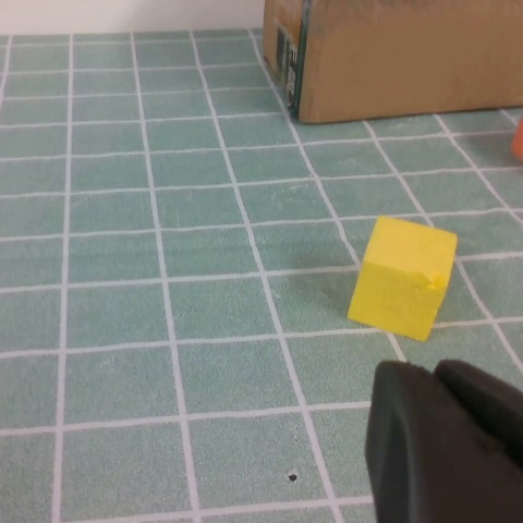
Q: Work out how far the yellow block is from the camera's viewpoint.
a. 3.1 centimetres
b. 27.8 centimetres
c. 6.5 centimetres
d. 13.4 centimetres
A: b.
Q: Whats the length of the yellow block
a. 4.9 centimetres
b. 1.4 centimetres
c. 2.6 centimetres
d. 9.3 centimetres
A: a.
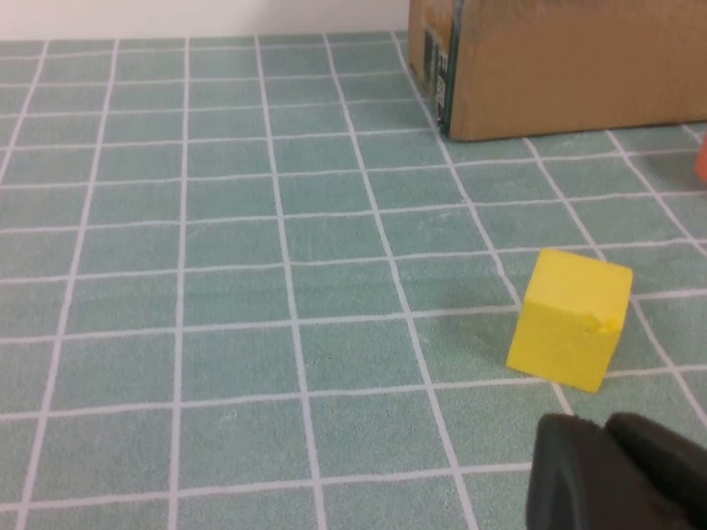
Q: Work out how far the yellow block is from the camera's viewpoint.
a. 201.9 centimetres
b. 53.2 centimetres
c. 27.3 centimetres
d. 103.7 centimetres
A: c.
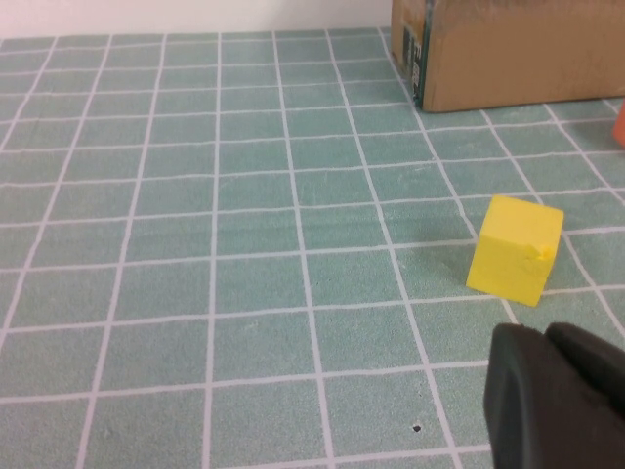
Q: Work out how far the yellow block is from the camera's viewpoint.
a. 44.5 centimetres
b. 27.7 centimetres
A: b.
